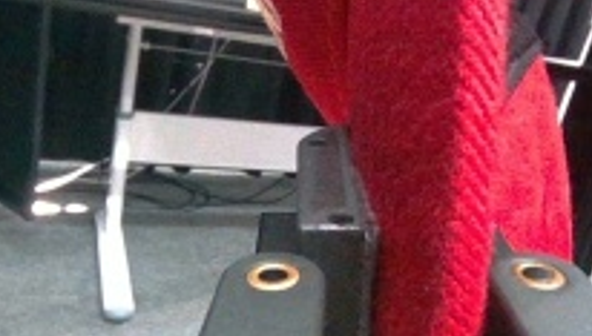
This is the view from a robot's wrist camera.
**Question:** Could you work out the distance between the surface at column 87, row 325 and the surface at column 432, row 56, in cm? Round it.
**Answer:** Looks like 147 cm.

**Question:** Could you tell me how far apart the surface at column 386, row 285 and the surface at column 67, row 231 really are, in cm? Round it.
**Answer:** Roughly 179 cm in a straight line.

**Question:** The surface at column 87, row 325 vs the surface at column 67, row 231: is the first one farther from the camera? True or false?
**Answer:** false

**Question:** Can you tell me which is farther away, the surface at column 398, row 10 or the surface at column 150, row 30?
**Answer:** The surface at column 150, row 30 lies farther out.

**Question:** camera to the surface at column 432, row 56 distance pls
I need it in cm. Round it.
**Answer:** The depth is 7 cm.

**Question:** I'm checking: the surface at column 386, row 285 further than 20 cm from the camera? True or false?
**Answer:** false

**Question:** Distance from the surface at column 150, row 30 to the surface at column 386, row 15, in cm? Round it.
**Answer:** That's roughly 172 cm.

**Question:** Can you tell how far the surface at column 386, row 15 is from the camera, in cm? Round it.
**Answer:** Its depth is about 8 cm.

